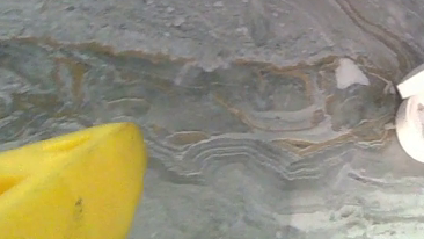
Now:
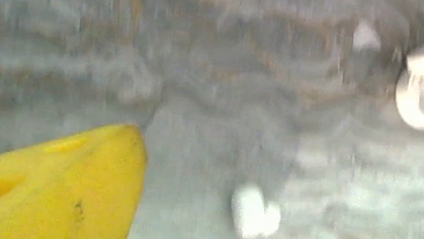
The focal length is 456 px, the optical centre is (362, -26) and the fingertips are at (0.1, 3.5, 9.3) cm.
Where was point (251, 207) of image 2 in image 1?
out of view
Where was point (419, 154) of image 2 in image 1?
out of view
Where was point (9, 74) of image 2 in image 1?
out of view
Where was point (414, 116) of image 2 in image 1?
[421, 150]
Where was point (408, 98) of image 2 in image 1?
[410, 130]
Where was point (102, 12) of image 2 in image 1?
[38, 87]
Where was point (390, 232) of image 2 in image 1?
out of view
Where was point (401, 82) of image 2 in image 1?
[399, 117]
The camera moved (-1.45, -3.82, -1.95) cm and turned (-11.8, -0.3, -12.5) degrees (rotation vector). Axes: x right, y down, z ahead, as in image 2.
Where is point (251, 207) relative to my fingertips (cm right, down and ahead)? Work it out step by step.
In image 1: out of view, so can't triangulate
Estimated depth ≈ 21.7 cm
Right of the camera = (x - centre x) * depth / focal length = (251 - 362) * 21.7 / 456 = -5.3 cm
Down from the camera = (y - centre y) * depth / focal length = (207 - (-26)) * 21.7 / 456 = 11.1 cm
From the fingertips = (right, down, depth) - fingertips = (-5.3, 11.1, 21.7) - (0.1, 3.5, 9.3) = (-5.4, 7.6, 12.4) cm
Between the fingers? no
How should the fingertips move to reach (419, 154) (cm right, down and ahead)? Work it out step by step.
In image 1: out of view, so can't triangulate
Estimated depth ≈ 28.9 cm
Right of the camera = (x - centre x) * depth / focal length = (419 - 362) * 28.9 / 456 = 3.6 cm
Down from the camera = (y - centre y) * depth / focal length = (154 - (-26)) * 28.9 / 456 = 11.4 cm
From the fingertips = (right, down, depth) - fingertips = (3.6, 11.4, 28.9) - (0.1, 3.5, 9.3) = (3.5, 7.9, 19.6) cm
Between the fingers? no
